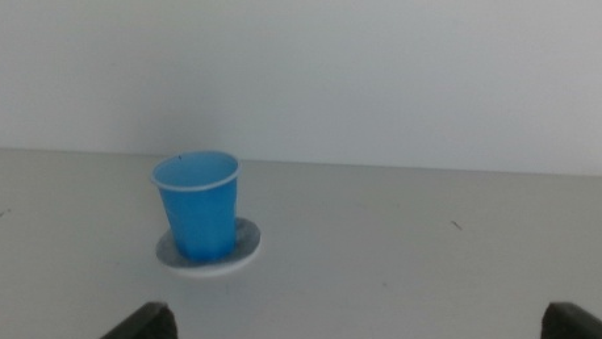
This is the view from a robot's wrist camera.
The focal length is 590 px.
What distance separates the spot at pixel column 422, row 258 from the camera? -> approximately 49.4 centimeters
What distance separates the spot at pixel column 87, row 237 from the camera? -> approximately 54.6 centimeters
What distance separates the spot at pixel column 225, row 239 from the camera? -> approximately 49.5 centimeters
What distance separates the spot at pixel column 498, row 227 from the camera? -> approximately 53.2 centimeters
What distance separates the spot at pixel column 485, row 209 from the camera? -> approximately 56.3 centimeters
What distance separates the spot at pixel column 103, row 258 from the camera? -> approximately 51.4 centimeters
